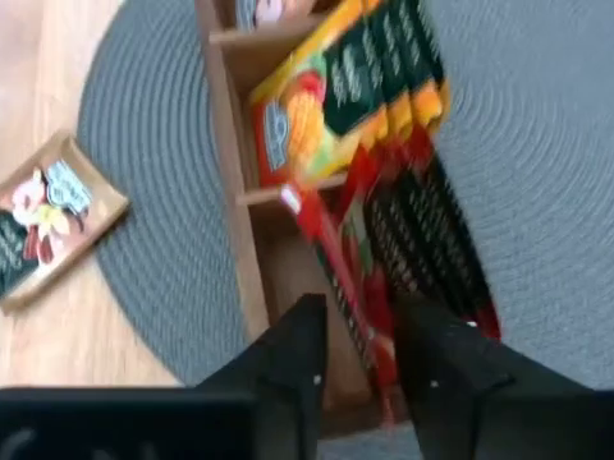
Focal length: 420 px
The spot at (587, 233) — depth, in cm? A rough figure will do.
19 centimetres

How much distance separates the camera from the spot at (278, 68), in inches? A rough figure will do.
8 inches

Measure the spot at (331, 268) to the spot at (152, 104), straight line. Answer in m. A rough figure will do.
0.16 metres

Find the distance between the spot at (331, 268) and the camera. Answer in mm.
140 millimetres

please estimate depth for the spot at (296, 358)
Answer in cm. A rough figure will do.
7 centimetres

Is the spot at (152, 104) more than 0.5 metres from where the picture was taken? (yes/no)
no

